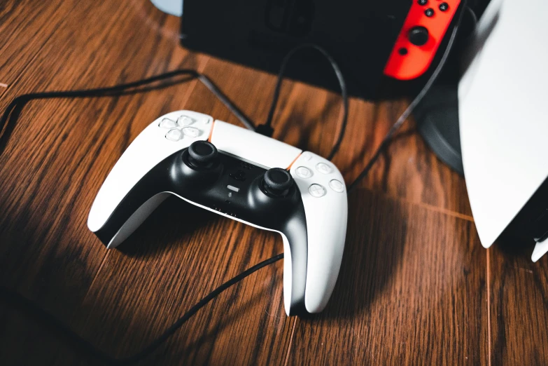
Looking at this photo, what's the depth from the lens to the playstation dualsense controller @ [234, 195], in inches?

14.6

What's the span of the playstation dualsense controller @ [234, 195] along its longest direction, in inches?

5.9

